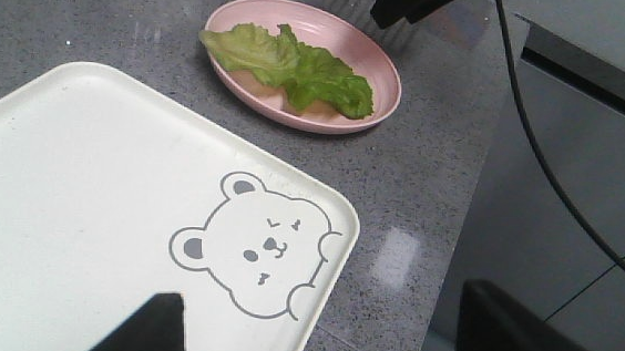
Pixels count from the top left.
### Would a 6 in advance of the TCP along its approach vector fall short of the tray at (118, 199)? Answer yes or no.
yes

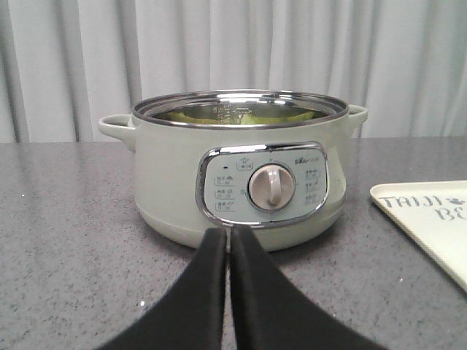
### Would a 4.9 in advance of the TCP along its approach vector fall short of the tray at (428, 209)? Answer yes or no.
yes

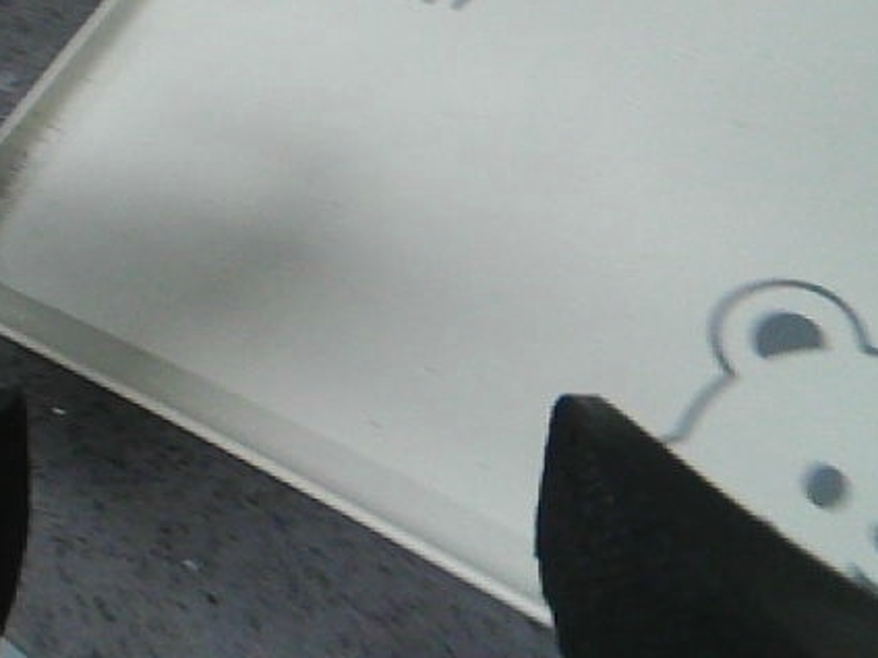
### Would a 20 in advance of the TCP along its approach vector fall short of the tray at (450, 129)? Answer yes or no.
no

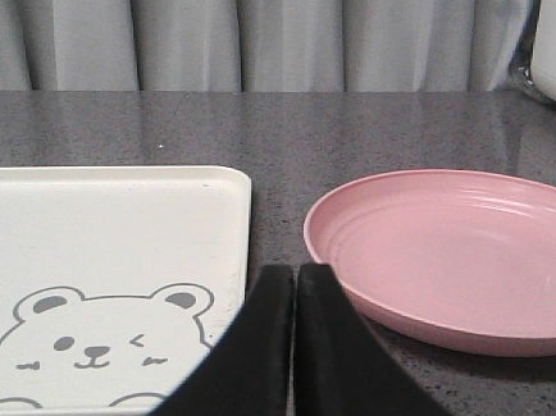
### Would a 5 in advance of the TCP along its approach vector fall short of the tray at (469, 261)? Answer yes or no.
yes

